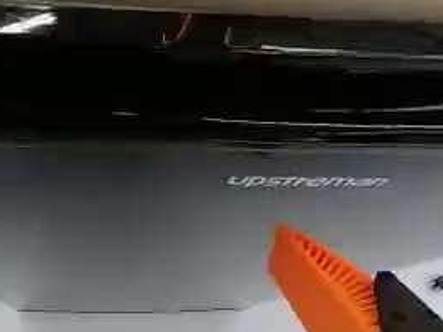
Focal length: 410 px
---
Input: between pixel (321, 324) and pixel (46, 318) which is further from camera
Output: That would be pixel (46, 318).
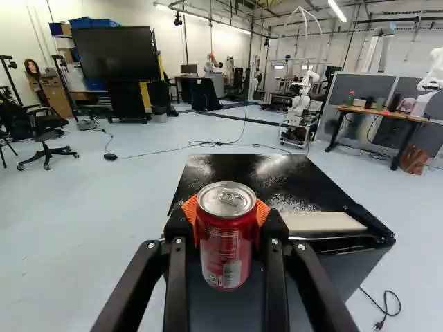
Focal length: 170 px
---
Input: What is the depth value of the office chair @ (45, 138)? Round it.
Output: 1.88 m from the camera.
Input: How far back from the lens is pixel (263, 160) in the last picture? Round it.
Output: I'd estimate 0.62 m.
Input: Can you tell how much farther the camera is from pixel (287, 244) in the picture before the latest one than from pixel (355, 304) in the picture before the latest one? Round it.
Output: 0.04 m more distance.
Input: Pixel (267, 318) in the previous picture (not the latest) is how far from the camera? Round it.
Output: I'd estimate 0.90 m.
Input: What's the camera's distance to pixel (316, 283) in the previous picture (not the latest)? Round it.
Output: The depth is 0.16 m.
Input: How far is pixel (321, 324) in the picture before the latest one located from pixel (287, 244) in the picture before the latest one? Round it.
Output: Just about 0.04 m.
